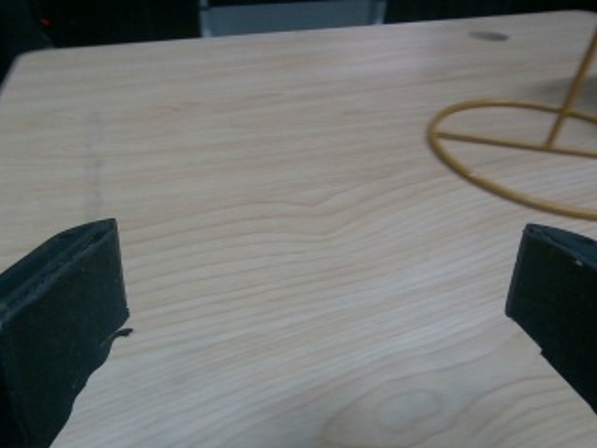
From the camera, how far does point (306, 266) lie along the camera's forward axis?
0.639ft

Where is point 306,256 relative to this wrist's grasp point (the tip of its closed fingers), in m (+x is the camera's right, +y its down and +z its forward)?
(0.000, 0.008, 0.086)

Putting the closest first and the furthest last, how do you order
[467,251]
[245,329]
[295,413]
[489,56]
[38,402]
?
[38,402], [295,413], [245,329], [467,251], [489,56]

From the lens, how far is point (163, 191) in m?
0.238

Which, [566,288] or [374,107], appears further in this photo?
[374,107]

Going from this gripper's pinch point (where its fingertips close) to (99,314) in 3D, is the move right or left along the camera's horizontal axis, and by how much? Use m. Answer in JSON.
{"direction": "left", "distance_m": 0.043}

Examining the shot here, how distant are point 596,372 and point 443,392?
3.14 inches

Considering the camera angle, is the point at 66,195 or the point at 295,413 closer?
the point at 295,413

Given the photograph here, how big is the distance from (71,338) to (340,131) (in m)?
0.264

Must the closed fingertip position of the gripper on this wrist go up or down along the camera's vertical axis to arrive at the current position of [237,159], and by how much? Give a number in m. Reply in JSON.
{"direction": "up", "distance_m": 0.051}

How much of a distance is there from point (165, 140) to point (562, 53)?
464mm

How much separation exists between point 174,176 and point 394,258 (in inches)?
5.60

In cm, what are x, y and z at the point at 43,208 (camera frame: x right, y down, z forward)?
(-14.4, -0.9, 22.1)

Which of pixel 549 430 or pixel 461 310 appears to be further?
pixel 461 310

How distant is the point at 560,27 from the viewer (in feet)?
1.896

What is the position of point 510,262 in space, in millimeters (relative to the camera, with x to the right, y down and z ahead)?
(103, 19, 203)

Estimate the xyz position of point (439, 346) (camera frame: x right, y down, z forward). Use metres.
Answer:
(0.056, 0.048, 0.163)

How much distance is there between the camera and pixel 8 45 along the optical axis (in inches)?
46.36

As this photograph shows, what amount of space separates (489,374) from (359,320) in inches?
2.03

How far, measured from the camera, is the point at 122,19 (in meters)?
1.517

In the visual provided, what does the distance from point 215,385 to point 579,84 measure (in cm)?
27.9

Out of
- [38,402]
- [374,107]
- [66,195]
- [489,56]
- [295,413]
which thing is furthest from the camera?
[489,56]

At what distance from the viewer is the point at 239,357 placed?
0.154 m

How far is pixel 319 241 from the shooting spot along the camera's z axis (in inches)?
8.21

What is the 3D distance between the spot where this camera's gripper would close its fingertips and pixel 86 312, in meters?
0.060

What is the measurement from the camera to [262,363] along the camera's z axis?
15.3 centimetres

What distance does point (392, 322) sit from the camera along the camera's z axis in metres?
0.171
